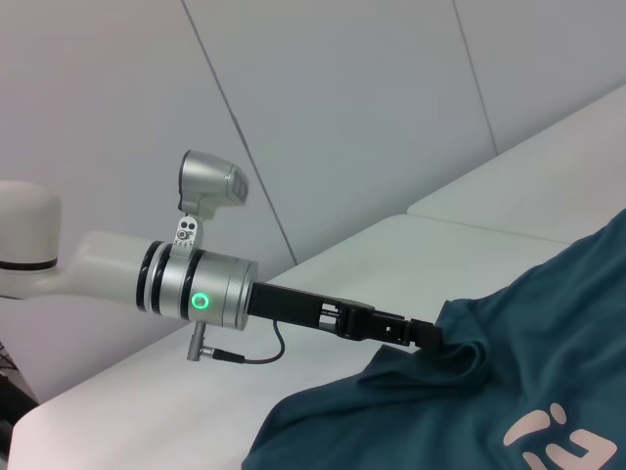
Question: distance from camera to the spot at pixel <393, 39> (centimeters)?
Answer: The camera is 89 cm from the spot at pixel <393, 39>.

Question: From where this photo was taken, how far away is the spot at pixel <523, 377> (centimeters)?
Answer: Approximately 42 cm.

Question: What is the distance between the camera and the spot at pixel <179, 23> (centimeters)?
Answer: About 77 cm.

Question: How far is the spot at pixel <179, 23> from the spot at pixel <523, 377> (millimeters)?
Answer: Looks like 604 mm.

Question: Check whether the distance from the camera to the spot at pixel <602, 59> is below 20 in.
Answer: No

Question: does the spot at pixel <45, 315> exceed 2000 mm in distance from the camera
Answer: No

